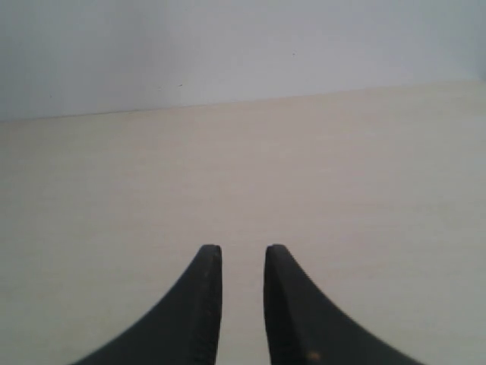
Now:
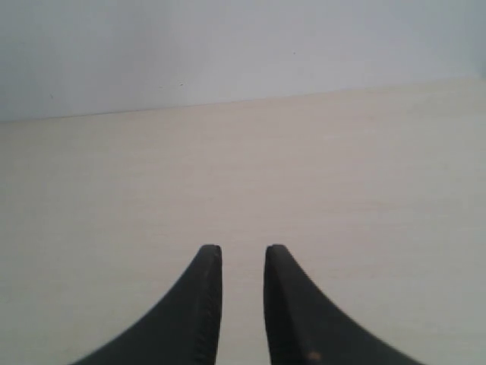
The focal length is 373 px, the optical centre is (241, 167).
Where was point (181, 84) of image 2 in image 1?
[179, 84]
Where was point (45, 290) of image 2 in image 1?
[43, 290]
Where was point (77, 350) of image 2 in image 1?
[76, 352]
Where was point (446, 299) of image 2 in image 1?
[446, 298]
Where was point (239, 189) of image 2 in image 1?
[238, 189]
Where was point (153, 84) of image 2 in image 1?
[151, 84]
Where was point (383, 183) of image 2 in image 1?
[382, 183]
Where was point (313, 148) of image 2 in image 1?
[311, 148]
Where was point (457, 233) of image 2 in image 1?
[456, 233]
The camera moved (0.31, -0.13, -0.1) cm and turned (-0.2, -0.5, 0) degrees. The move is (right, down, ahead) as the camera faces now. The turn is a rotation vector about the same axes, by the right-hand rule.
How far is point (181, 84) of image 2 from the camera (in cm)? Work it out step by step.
In image 1: (179, 84)
Lens distortion: small
Corrected for the turn = (179, 84) rotated by (0.2, 0.5, 0) degrees = (182, 83)
Disparity in x = 182 − 181 = 1 px, too small to triangulate
Depth ≈ 73.6 cm
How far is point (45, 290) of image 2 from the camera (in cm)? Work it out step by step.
In image 1: (43, 290)
Lens distortion: small
Corrected for the turn = (43, 290) rotated by (0.2, 0.5, 0) degrees = (47, 288)
Disparity in x = 47 − 45 = 2 px, too small to triangulate
Depth ≈ 38.9 cm
